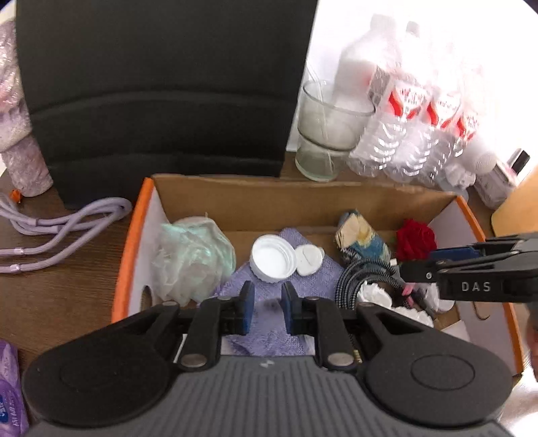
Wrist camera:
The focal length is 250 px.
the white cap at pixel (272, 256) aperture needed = 4.1 cm
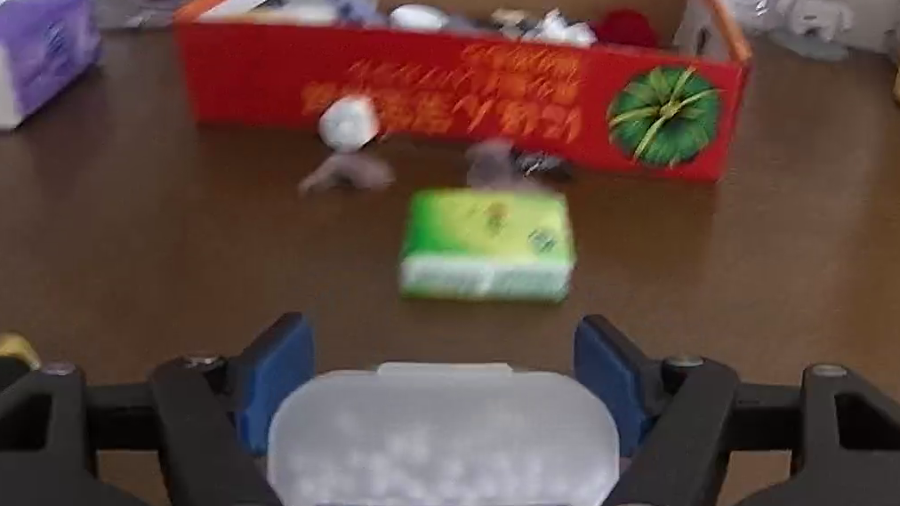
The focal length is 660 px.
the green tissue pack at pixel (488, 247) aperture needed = 6.9 cm
